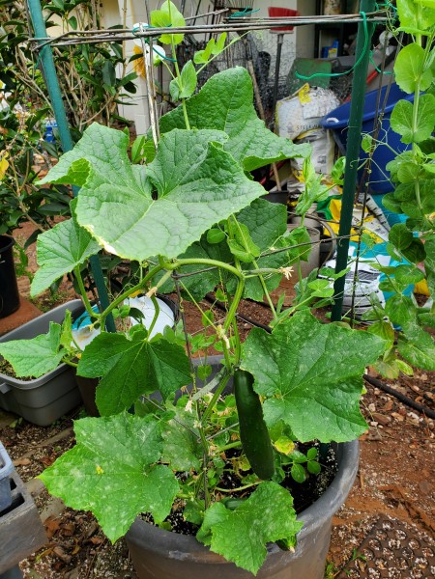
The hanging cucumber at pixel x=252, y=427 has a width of 1.7 inches.
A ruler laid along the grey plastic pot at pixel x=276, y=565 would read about 16.2 inches.
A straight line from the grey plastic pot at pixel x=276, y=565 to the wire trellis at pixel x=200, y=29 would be 36.8 inches long.
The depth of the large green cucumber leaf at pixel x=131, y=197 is 39.8 inches.
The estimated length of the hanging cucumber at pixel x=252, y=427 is 7.3 inches.
